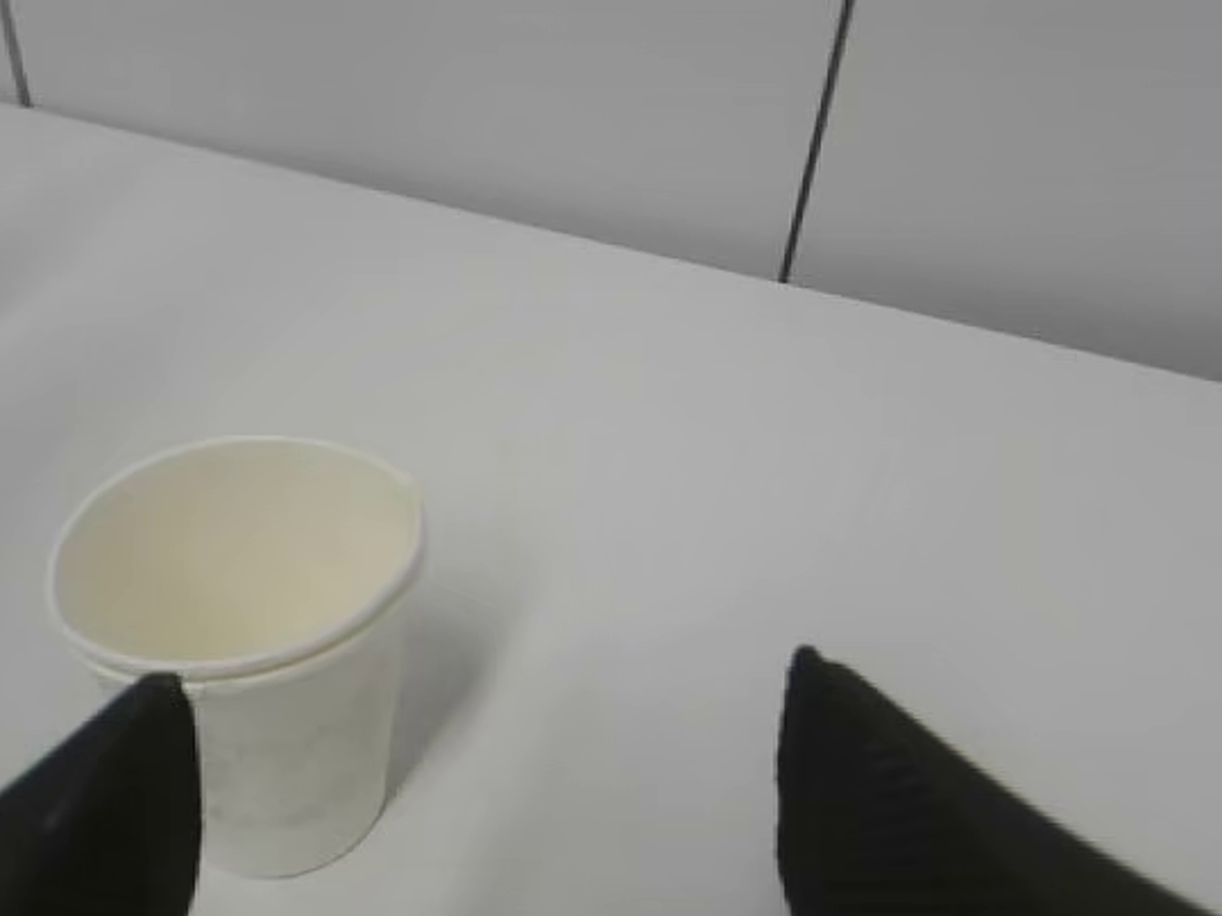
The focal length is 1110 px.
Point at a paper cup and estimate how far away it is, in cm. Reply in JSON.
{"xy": [248, 567], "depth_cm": 27.4}
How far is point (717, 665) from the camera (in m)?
0.326
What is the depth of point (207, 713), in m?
0.214
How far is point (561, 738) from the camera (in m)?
0.304
